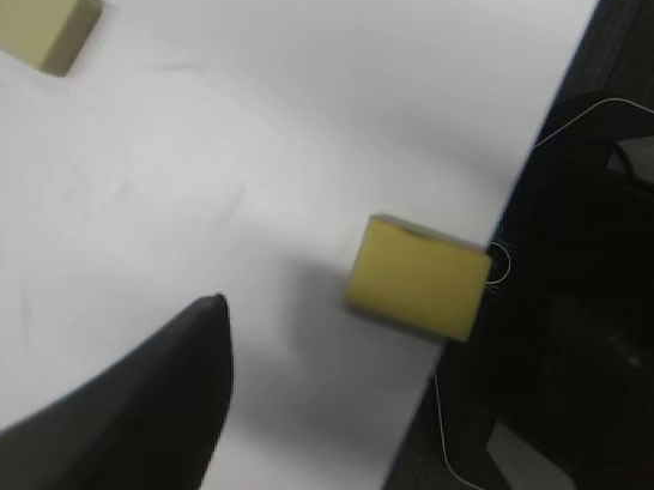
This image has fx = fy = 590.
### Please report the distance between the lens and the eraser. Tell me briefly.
Looks like 14.1 cm.

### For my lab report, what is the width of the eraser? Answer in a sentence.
I'd put it at 3.1 cm.

